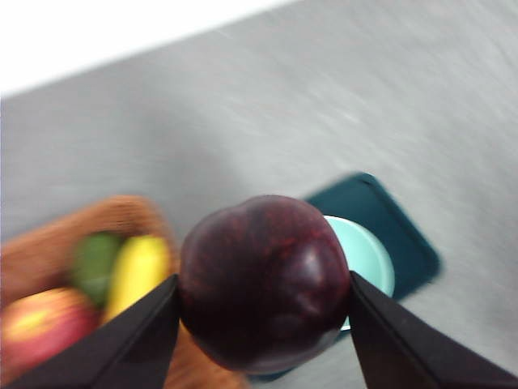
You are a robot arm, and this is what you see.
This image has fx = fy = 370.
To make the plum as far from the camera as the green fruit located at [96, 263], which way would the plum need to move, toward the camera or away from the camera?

away from the camera

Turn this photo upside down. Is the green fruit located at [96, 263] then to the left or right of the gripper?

right

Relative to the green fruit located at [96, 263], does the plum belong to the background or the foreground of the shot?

the foreground

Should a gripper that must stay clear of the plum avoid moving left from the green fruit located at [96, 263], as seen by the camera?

no

